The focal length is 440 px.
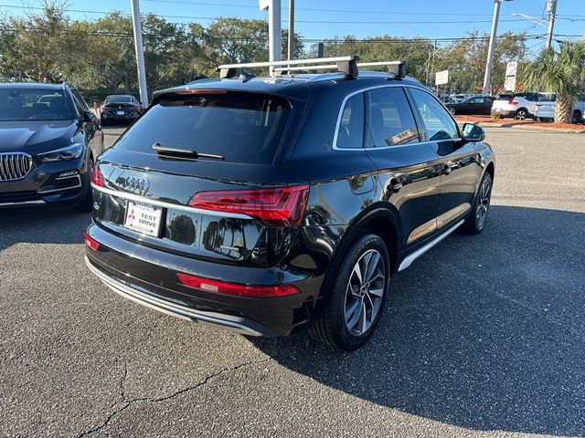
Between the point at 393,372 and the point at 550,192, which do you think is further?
the point at 550,192

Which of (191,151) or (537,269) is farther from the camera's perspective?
(537,269)

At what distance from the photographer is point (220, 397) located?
2.54 meters

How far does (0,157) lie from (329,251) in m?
4.33

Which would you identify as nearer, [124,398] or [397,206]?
[124,398]

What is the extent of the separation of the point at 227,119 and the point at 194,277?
987 millimetres

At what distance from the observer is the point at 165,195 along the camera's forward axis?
98.0 inches

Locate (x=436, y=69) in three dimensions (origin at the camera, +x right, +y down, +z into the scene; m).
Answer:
(19.51, -20.25, 60.12)

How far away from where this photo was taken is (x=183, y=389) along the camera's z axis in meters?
2.60

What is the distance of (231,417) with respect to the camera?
2.39 meters

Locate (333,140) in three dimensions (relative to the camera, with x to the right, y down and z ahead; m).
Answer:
(0.25, -0.48, 2.72)

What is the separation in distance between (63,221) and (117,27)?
51.4 m

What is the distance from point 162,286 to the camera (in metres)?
2.57

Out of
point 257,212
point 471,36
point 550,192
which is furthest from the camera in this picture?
point 471,36

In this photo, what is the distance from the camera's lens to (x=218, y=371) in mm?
2770

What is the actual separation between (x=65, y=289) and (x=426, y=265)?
11.0 ft

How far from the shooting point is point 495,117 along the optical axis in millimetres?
24812

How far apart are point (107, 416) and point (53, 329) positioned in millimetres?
1098

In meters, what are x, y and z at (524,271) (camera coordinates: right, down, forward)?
(2.26, 0.51, 4.33)

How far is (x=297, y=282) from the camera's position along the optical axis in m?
2.40

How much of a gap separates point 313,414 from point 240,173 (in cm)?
137

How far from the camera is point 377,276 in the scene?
311 cm

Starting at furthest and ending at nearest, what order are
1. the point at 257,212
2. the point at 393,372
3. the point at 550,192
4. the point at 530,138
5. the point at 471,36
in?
the point at 471,36, the point at 530,138, the point at 550,192, the point at 393,372, the point at 257,212
